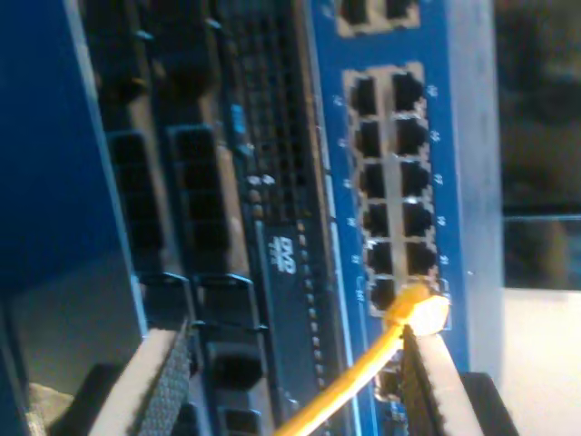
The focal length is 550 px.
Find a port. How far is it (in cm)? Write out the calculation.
Position in the image: (412, 135)
Edges: (411, 119), (411, 154)
Size in the image = 154 - 119 = 35 px
Physical size ~ 1.1 cm
Distance from the camera = focal length * physical size / size in the image = 550 * 1.1 / 35 = 17.3 cm
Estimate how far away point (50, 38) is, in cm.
21.0
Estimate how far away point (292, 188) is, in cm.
19.0
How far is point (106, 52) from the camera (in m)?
0.198
